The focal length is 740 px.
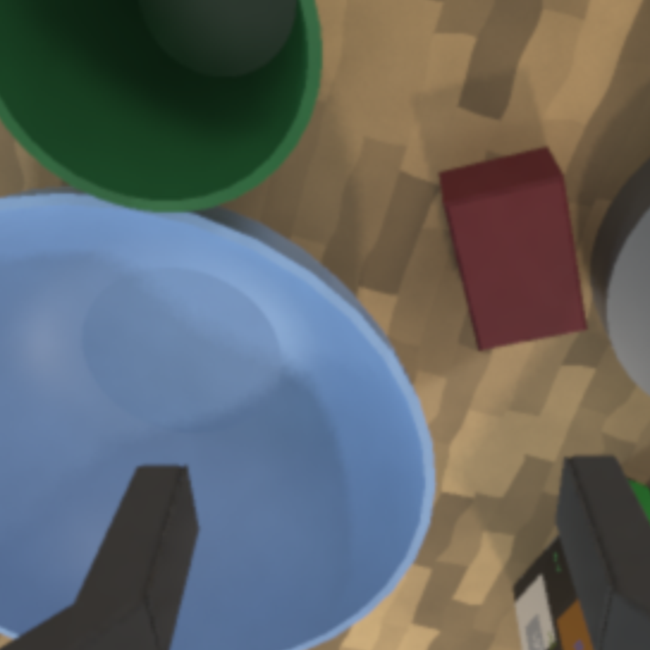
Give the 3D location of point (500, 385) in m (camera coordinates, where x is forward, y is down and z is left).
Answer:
(0.286, 0.023, -0.068)

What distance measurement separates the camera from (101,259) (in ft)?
0.862

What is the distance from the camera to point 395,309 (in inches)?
10.68

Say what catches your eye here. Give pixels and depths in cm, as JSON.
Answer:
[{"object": "block", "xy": [514, 247], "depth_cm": 22.2}, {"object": "cup", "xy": [142, 25], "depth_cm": 21.8}, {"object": "bowl", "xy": [99, 373], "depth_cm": 29.4}]

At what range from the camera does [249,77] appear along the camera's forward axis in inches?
8.71

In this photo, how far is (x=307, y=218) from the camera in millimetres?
255

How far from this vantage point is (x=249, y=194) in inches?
9.91

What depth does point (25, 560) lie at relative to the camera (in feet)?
0.943

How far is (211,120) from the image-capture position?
0.667 feet

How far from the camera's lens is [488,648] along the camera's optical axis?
370 millimetres
